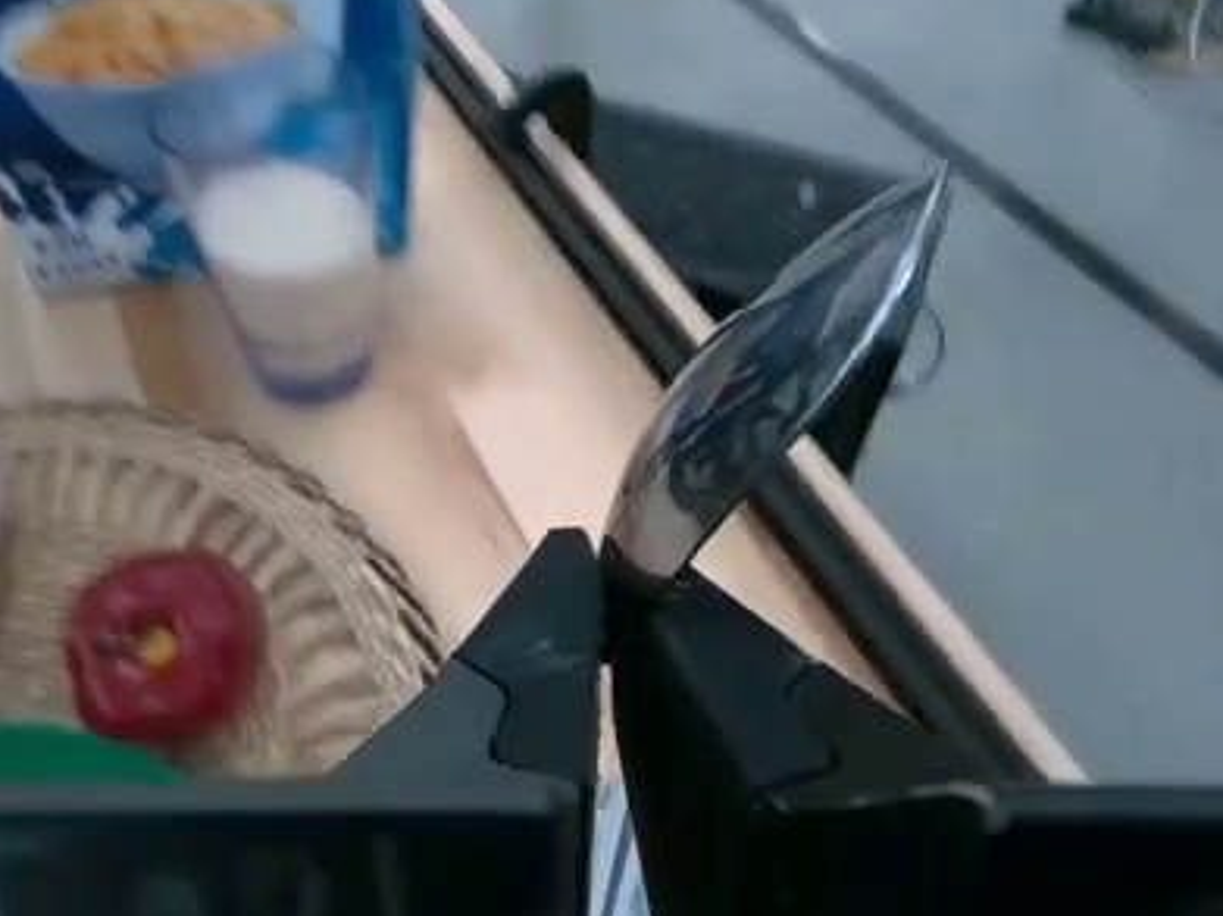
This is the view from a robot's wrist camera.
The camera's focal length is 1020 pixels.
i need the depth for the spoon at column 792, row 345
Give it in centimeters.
9.1 cm
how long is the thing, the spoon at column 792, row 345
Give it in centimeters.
4.7 cm
